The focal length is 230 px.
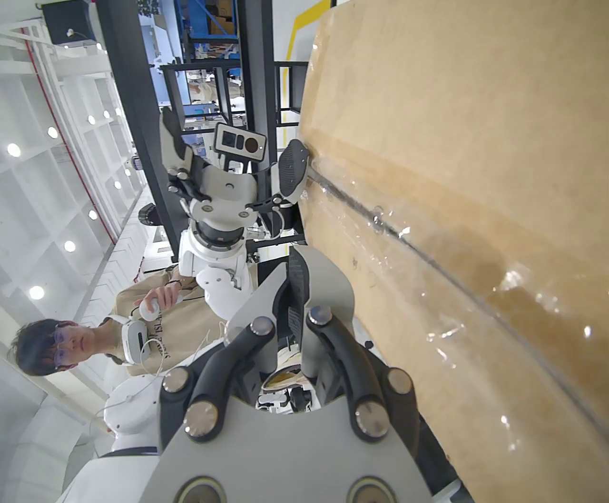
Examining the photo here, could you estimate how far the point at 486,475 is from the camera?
0.12 meters

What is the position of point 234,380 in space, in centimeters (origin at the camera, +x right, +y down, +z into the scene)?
(-1.8, 3.9, 7.0)

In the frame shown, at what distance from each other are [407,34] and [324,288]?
0.14 m

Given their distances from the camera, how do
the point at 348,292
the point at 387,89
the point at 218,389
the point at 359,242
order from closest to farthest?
the point at 218,389
the point at 348,292
the point at 387,89
the point at 359,242

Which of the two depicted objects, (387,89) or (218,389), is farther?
(387,89)

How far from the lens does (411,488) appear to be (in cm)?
4.8

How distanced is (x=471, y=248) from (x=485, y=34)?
0.287 feet

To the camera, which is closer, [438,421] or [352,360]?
[352,360]

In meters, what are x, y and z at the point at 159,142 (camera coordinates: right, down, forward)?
(-0.383, -0.312, 0.636)

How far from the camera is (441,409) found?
0.462ft

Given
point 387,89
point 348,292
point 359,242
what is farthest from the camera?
point 359,242

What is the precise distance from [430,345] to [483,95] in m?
0.13

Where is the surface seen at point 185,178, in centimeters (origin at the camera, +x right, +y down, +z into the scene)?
(-11.1, -7.5, 23.2)

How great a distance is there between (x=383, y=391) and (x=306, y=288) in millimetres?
44

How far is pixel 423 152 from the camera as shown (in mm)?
114

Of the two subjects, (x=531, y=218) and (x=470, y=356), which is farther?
(x=470, y=356)

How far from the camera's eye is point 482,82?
0.08m

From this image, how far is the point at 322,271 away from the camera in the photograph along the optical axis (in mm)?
99

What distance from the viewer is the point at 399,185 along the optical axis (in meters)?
0.13

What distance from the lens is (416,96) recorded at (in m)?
0.11

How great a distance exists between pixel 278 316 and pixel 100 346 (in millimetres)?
1067

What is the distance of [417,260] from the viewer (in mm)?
132
